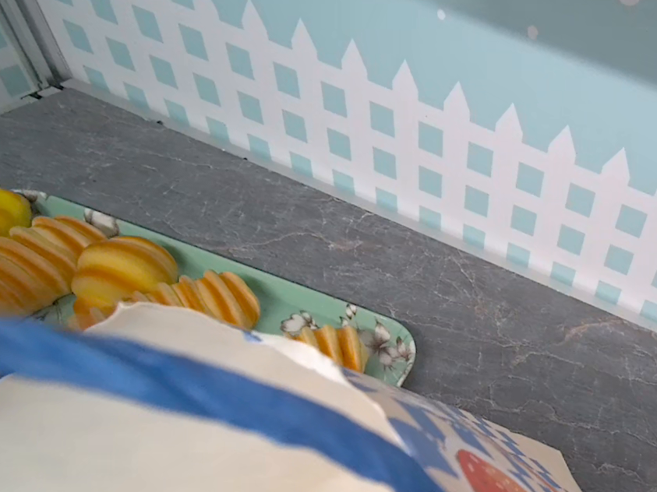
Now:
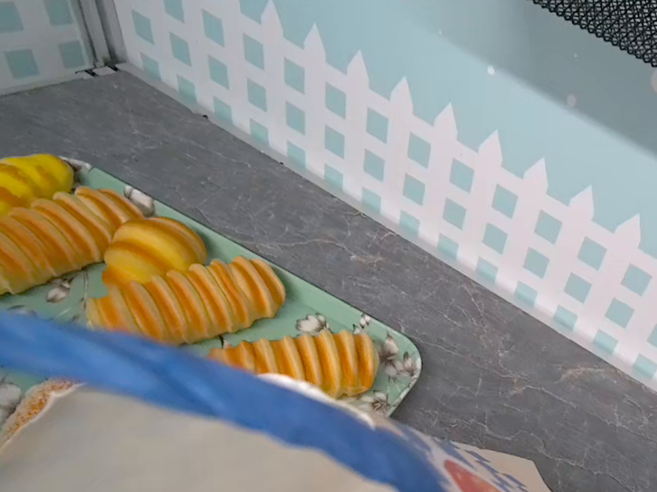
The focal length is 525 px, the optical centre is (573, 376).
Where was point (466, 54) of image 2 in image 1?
[412, 1]
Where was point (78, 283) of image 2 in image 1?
[51, 319]
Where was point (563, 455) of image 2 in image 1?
[576, 418]
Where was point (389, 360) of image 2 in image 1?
[382, 348]
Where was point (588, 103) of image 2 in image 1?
[550, 32]
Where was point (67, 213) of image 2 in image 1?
[26, 248]
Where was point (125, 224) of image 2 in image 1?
[86, 250]
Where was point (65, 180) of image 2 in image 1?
[21, 214]
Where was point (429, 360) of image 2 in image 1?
[423, 342]
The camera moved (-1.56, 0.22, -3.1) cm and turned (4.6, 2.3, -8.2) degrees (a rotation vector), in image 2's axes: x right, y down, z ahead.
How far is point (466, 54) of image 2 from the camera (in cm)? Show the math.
In image 1: (412, 1)
Lens distortion: small, but non-square pixels can throw off triangulation
Estimated depth ≈ 54.6 cm
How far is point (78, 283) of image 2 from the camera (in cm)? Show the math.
In image 1: (51, 319)
Lens distortion: small
Without the rotation = (51, 319) rotated by (-4.6, -2.3, 8.2) degrees = (25, 282)
Shift in x = 25 - 78 = -53 px
Pixels from centre = 25 - 573 = -548 px
Depth = (focal length * move right - pixels from centre * move ahead) / shift = (525 * (-1.56) - (-548) * (-3.1)) / (-53) = (-819 - 1698.8) / (-53) = -2517.8 / (-53) = 47.5 cm
